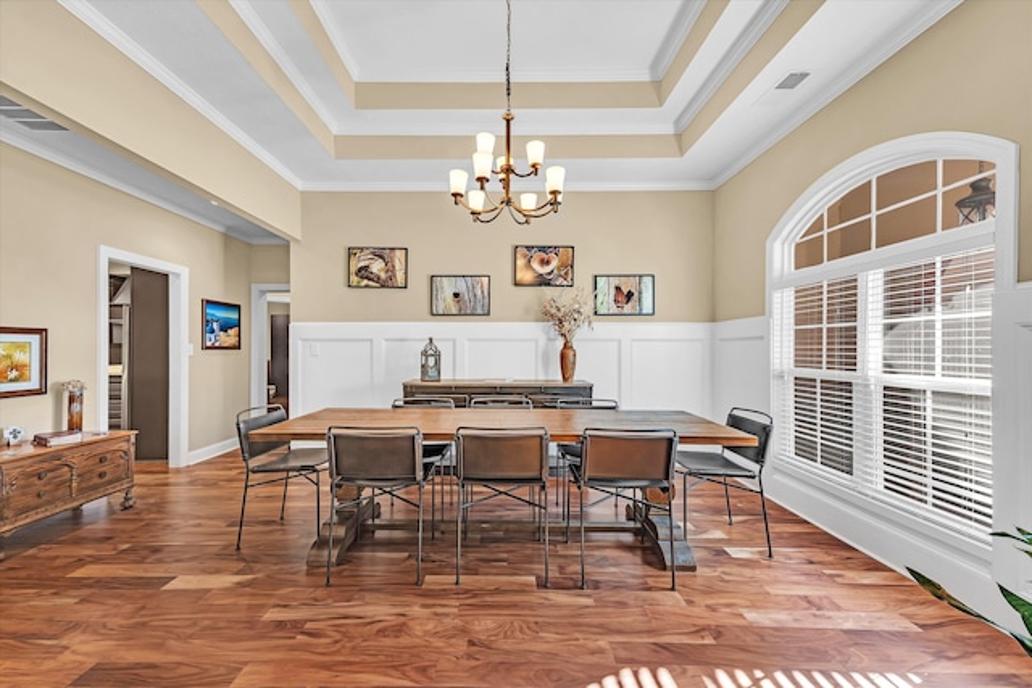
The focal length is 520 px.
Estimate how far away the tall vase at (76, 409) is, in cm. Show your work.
Endpoints: (75, 388), (75, 431)
Real span: about 31.9 cm
Apparent span = 431 - 388 = 43 px
Depth = focal length * real span / apparent span = 520 * 31.9 / 43 = 385.8 cm
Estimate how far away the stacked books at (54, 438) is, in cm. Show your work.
Endpoints: (33, 441), (82, 435)
Real span: about 33.2 cm
Apparent span = sqrt((82 - 33)^2 + (441 - 435)^2) = 49 px
Depth = focal length * real span / apparent span = 520 * 33.2 / 49 = 352.3 cm
